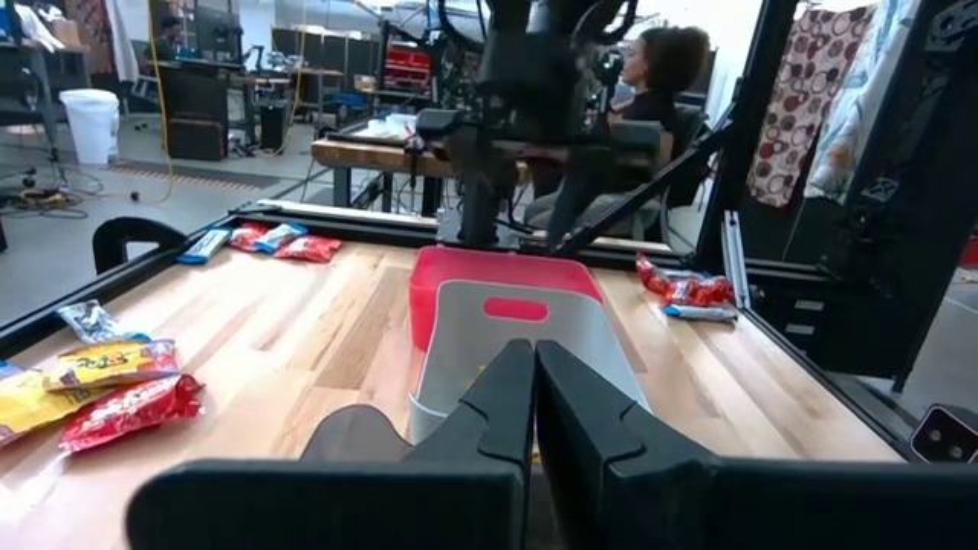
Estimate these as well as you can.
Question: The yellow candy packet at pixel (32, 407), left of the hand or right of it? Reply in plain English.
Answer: Left for the yellow candy packet at pixel (32, 407).

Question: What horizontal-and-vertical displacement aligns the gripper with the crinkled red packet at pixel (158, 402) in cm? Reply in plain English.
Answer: 23.9 cm left and 13.8 cm down, roughly.

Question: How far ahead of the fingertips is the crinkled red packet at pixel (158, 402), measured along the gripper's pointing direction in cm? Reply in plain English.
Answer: About 18.9 cm along the axis.

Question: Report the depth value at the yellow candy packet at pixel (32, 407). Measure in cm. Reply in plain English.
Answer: 32.2 cm from the camera.

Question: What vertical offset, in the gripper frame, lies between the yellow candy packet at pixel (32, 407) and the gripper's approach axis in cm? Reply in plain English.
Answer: Looks like 13.4 cm down.

